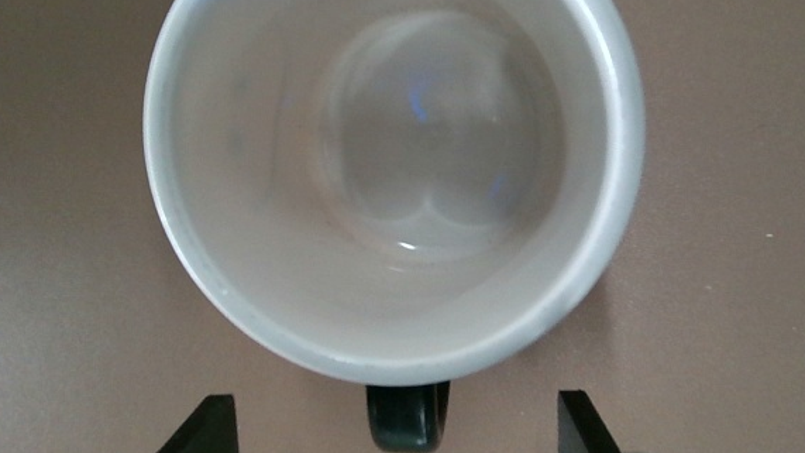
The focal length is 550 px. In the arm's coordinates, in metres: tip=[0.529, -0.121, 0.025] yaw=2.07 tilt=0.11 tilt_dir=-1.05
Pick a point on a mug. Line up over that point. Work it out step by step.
Mug: pixel (395, 110)
Where the gripper would land: (413, 358)
Offset right in the image ≈ -0.005 m
Offset up in the image ≈ 0.087 m
Image right, in the arm's axes = (cos(yaw), sin(yaw)) = (cos(2.07), sin(2.07)) = (-0.479, 0.878)
Image up, in the arm's axes = (-sin(yaw), cos(yaw)) = (-0.878, -0.479)
Move = offset right × image right + offset up × image up = -0.005 × (-0.479, 0.878) + 0.087 × (-0.878, -0.479) = (-0.074, -0.046) m
Goal = tip + move = (0.529, -0.121) + (-0.074, -0.046) = (0.455, -0.167) m
Distance to move = √((-0.074)² + (-0.046)²) = 0.087 m
Already lined up (within 0.02 m)? 0.087 ≥ 0.02, so no
